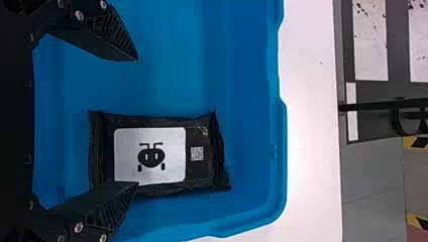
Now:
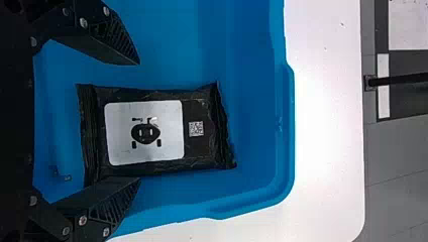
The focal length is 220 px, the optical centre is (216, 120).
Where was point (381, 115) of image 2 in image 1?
[350, 138]
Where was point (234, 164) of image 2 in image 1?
[229, 187]
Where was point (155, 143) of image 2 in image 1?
[160, 167]
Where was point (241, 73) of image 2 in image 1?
[238, 103]
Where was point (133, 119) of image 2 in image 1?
[140, 144]
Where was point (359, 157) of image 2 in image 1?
[337, 179]
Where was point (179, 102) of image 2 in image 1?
[183, 129]
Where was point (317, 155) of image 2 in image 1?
[301, 178]
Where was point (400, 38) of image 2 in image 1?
[364, 70]
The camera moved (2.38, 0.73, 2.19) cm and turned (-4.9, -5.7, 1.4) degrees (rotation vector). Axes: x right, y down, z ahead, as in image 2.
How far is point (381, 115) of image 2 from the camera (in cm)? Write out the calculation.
Same point in image 1: (350, 138)
Lens distortion: small
Without the rotation = (350, 138) rotated by (4.9, 5.7, -1.4) degrees = (382, 116)
Parallax in x = 382 - 381 = 1 px, too small to triangulate
Depth by eye ~ 145.2 cm
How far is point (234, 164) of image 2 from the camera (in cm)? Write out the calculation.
Same point in image 1: (229, 187)
Lens distortion: small
Without the rotation = (229, 187) rotated by (4.9, 5.7, -1.4) degrees = (252, 167)
Parallax in x = 252 - 234 = 18 px
Pixels from centre = 252 - 216 = 36 px
Depth = (focal length * move right - pixels from centre * move ahead) / parallax = (220 * 2.38 - 36 * 2.19) / 18 = (523.6 - 78.84) / 18 = 444.76 / 18 = 24.7 cm
